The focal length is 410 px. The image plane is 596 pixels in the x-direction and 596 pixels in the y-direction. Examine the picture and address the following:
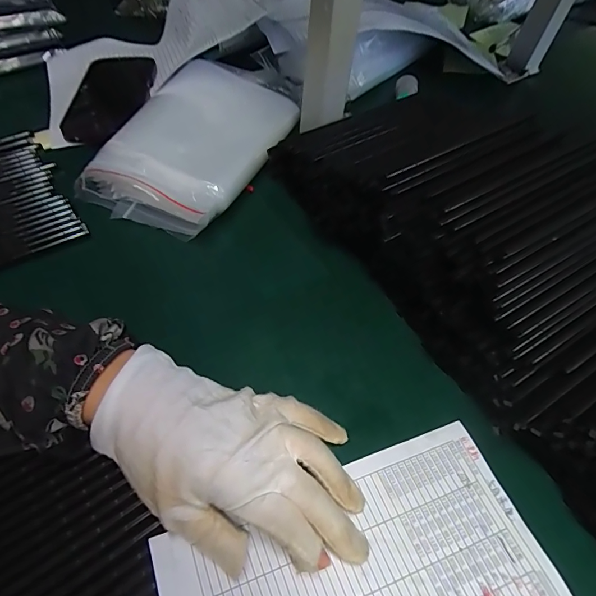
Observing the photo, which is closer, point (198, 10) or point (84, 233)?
point (84, 233)

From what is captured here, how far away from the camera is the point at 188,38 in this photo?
54.4 cm

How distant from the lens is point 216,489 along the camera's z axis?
0.20 m

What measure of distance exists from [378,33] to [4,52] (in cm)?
44.8

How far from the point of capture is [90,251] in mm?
346

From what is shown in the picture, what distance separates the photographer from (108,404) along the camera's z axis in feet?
0.67

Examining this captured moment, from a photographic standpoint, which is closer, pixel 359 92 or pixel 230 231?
pixel 230 231

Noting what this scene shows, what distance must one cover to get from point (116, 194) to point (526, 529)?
396 mm

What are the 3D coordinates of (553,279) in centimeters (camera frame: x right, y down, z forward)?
(16.7, -1.1, 28.8)

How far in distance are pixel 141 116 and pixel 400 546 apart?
0.41 meters

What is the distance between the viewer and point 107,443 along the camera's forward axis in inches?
8.04

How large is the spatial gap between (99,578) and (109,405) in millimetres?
93

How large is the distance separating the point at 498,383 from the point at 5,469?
30.7cm

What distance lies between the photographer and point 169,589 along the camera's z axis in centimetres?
19.9

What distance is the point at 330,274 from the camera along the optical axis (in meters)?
0.36

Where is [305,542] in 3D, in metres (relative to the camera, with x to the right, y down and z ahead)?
(0.003, 0.125, 0.205)

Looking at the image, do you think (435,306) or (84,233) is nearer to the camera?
(435,306)

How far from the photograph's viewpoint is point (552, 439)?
0.810 ft

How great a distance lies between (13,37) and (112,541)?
0.58 meters

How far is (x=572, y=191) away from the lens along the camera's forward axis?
0.33 m

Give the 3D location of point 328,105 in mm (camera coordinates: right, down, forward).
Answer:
(27, -183, 413)

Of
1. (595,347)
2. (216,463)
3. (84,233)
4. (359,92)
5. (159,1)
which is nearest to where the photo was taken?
(216,463)

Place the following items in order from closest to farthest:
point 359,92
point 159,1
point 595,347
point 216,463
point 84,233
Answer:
1. point 216,463
2. point 595,347
3. point 84,233
4. point 359,92
5. point 159,1
